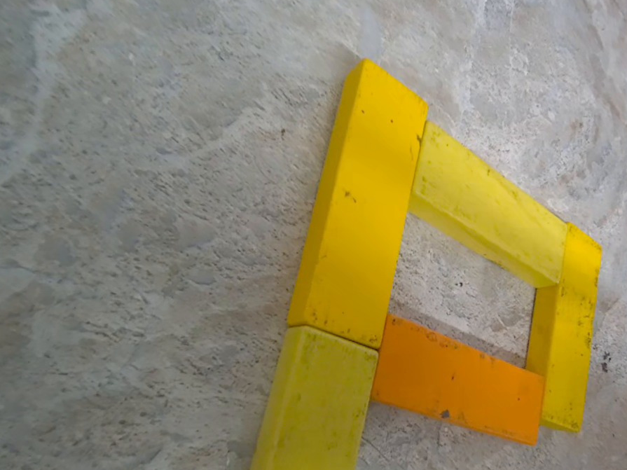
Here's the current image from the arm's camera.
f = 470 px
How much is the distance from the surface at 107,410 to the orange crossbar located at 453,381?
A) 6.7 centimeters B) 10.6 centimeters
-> B
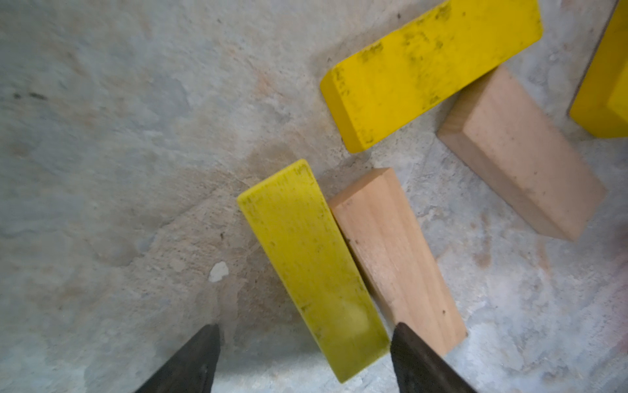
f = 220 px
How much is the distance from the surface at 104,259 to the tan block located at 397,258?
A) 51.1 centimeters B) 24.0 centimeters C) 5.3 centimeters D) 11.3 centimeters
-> D
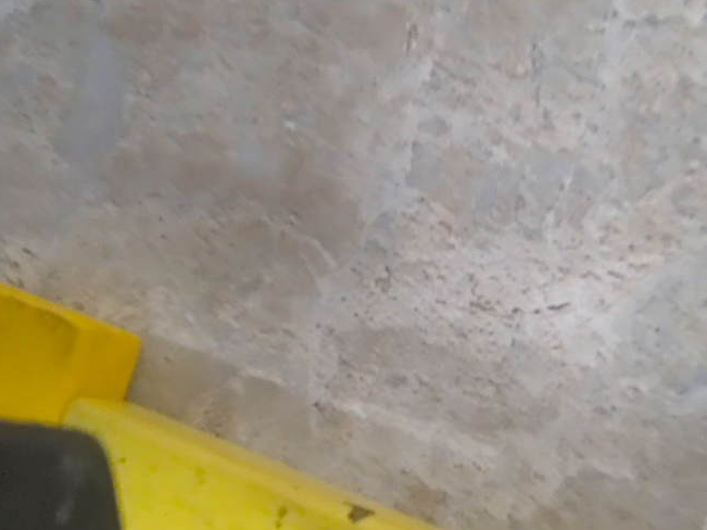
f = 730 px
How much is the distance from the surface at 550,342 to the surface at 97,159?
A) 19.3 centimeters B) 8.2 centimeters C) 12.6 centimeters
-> B
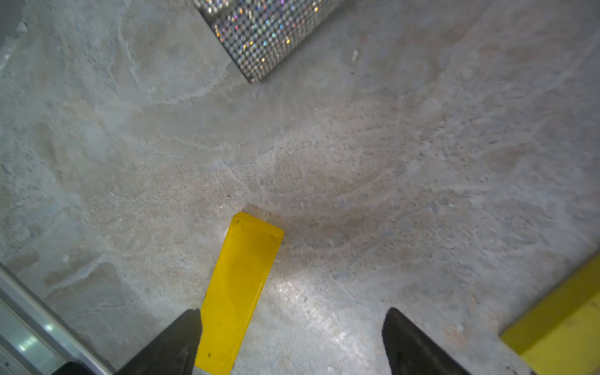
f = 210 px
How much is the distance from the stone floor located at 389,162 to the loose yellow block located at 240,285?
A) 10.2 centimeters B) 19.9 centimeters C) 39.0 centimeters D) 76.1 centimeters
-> A
